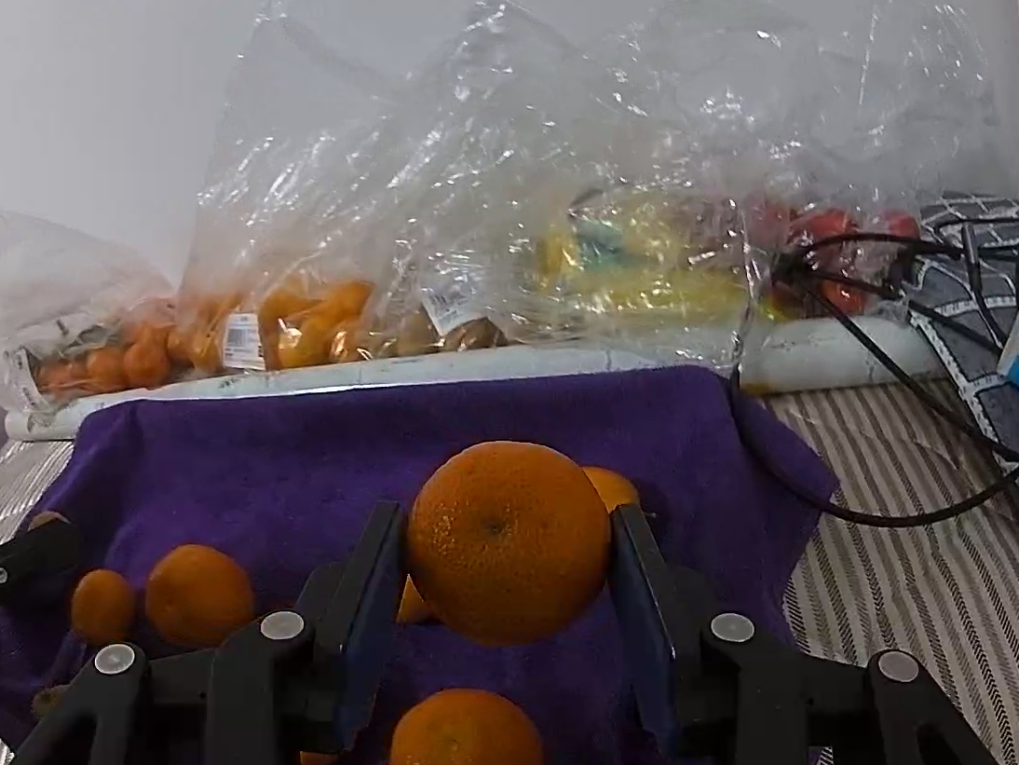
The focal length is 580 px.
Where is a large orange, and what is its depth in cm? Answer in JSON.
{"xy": [509, 539], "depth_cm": 10.1}
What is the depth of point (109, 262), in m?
0.372
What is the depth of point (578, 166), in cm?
29.3
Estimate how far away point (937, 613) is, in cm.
14.1
